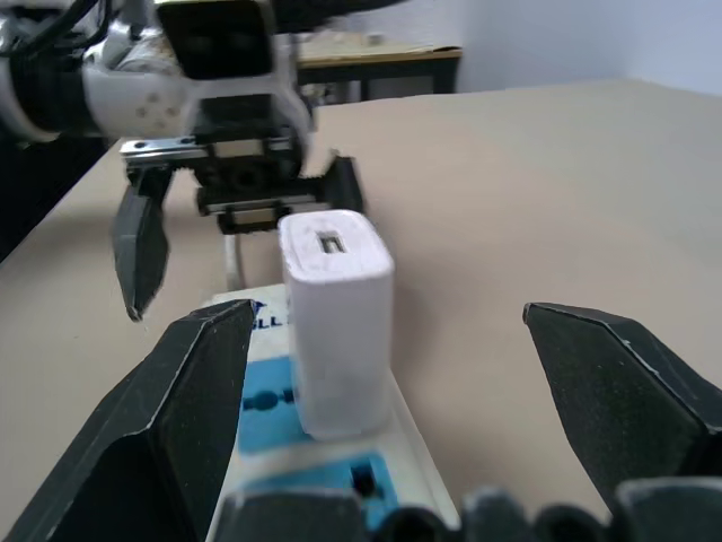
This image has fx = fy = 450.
Width-wise, the small white boxy charger located at 336,259 comes in at 1 inch.
The z-distance from the camera to the small white boxy charger located at 336,259 is 4 inches.
